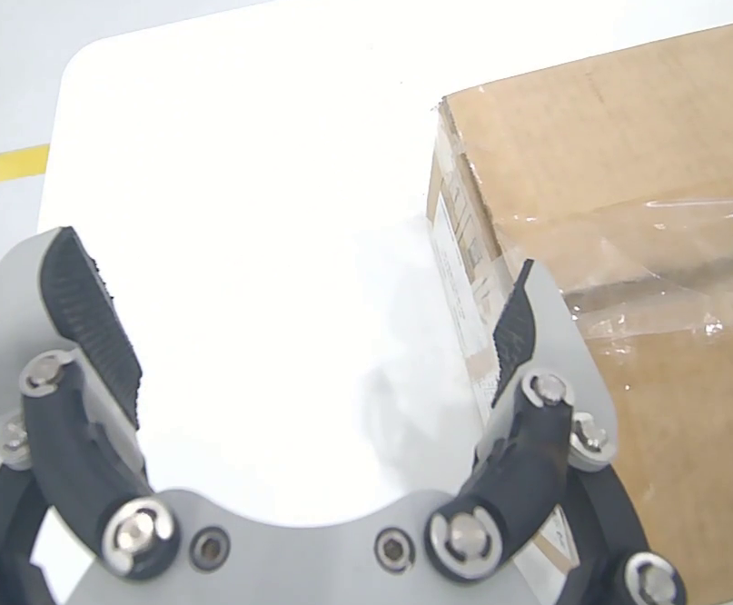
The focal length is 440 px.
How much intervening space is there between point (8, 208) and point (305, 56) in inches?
47.59

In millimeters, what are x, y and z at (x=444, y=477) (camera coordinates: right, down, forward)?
(57, 130, 350)

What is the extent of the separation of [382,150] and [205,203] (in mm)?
180

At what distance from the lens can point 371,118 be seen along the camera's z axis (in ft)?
1.351

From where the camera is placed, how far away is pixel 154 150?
420mm

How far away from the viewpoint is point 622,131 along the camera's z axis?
21.9 centimetres

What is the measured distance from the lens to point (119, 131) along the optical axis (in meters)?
0.428

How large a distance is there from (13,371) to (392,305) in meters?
0.313

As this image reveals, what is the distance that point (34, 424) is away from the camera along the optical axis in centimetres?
6.8

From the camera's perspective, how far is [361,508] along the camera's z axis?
34.9 cm

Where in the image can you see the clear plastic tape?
(694,251)

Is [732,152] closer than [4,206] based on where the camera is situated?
Yes

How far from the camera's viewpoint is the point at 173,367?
1.234ft

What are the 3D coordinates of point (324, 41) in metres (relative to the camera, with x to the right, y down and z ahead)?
(-0.042, -0.280, 0.433)

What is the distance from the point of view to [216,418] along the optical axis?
366 millimetres

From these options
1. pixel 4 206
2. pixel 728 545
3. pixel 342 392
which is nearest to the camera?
pixel 728 545

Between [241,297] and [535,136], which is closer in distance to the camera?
[535,136]

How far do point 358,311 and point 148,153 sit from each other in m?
0.280
